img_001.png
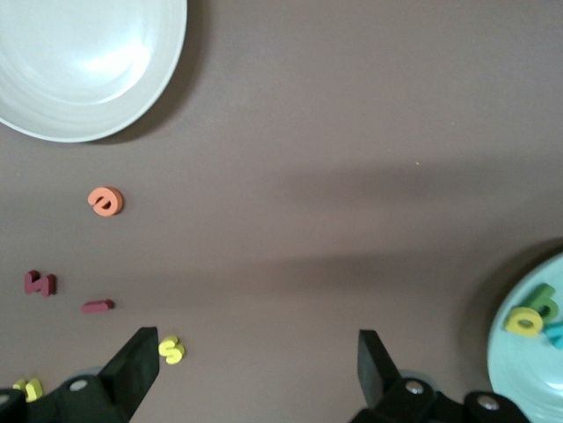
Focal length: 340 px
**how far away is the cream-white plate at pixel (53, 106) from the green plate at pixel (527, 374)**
472 mm

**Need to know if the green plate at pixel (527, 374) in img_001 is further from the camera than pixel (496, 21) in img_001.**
Yep

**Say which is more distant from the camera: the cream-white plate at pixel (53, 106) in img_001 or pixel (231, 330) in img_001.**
Pixel (231, 330) in img_001

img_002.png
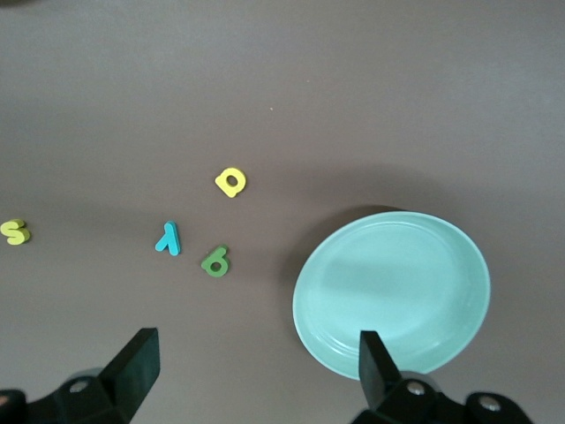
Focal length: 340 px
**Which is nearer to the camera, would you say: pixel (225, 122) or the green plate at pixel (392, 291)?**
Pixel (225, 122)

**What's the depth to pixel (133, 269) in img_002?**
358 mm

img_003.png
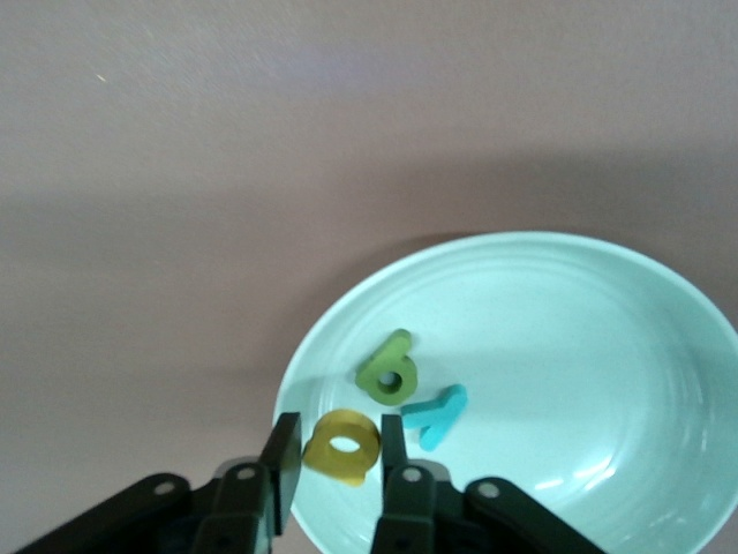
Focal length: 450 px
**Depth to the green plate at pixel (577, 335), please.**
190 mm

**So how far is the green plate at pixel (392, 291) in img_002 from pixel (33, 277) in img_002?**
382 mm

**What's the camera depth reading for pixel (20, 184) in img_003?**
188 mm

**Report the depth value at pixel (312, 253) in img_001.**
301 mm

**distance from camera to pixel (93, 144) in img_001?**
292 mm

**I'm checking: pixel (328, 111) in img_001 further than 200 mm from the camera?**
Yep

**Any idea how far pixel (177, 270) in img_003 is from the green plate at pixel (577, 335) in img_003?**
176 mm

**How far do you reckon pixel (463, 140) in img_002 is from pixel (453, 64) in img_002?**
69 mm

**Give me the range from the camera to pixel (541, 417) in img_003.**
206 mm

